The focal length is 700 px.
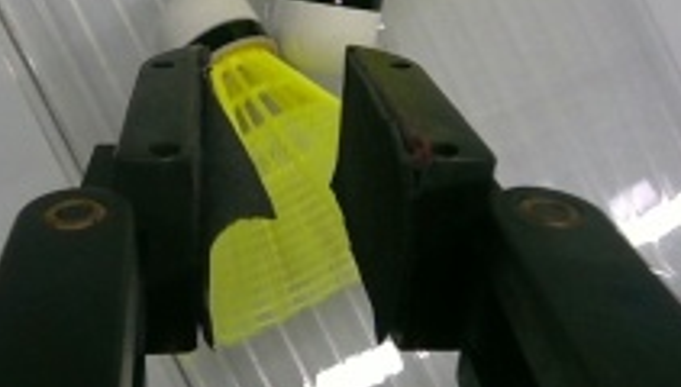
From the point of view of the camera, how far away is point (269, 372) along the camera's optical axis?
192mm

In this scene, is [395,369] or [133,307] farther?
[395,369]

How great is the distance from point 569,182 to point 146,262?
154 millimetres

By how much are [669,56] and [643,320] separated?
0.168m

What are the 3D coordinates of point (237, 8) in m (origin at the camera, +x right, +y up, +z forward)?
(-0.025, 0.044, 0.161)

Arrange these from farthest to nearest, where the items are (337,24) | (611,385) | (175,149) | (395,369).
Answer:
(395,369) → (337,24) → (175,149) → (611,385)

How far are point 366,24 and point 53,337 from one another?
0.408 feet

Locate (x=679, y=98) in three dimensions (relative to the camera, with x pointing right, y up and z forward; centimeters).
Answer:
(9.6, 2.8, 21.4)

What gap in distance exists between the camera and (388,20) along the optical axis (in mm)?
196

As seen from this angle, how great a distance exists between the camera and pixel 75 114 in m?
0.179

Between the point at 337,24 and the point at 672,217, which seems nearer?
the point at 337,24

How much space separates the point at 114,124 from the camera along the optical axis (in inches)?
7.11

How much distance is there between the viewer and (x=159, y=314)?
8.3 cm

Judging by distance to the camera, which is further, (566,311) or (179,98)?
(179,98)

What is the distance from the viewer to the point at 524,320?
7.3 centimetres

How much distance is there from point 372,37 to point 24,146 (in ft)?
0.312

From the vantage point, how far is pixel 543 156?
8.13 inches

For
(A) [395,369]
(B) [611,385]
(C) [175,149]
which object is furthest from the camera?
(A) [395,369]

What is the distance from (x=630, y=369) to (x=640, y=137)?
0.165m

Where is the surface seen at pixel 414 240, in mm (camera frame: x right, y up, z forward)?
(8, -5, 84)

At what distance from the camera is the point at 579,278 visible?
0.237 ft

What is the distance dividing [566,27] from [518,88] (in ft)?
0.074

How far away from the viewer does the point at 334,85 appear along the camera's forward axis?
0.174m
